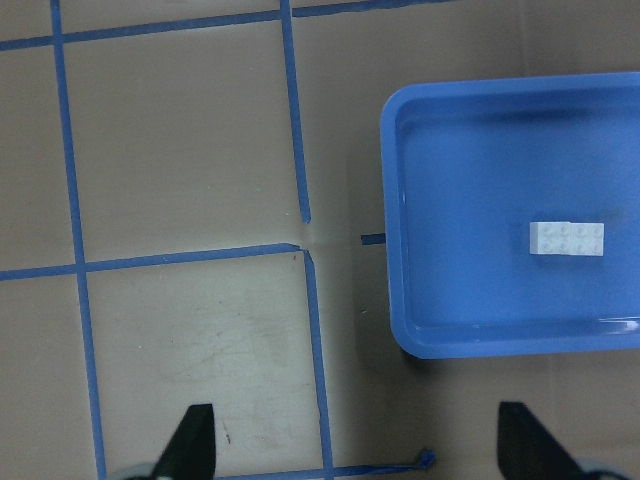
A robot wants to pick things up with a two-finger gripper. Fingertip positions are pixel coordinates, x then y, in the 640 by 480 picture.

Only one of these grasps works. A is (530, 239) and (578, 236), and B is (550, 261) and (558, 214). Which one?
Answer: B

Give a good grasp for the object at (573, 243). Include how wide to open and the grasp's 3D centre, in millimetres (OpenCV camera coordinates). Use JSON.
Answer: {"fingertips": [[560, 264], [562, 212]], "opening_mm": 52, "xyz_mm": [242, -4, 470]}

